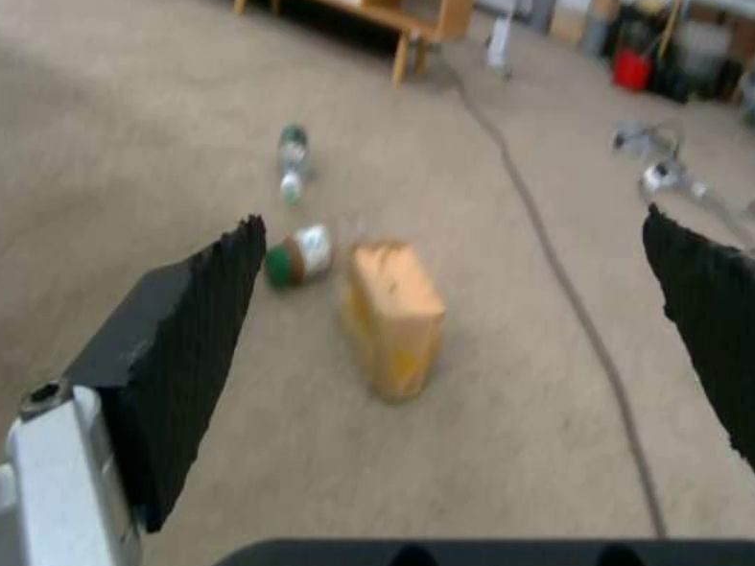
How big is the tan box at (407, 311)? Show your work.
Actual size ≈ 11.8 cm
Edge pixels: (350, 334), (440, 299)
Apparent size = √((440 - 350)² + (334 - 299)²) = 97 px
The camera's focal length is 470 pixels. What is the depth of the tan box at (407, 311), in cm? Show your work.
Distance = focal length × actual size / apparent size = 470 × 11.8 / 97 = 57.2 cm
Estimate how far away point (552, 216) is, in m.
1.063
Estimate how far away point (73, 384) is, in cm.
7.2
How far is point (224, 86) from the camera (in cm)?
117.9
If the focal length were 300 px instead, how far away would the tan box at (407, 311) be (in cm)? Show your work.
Distance = focal length × actual size / apparent size = 300 × 11.8 / 97 = 36.5 cm
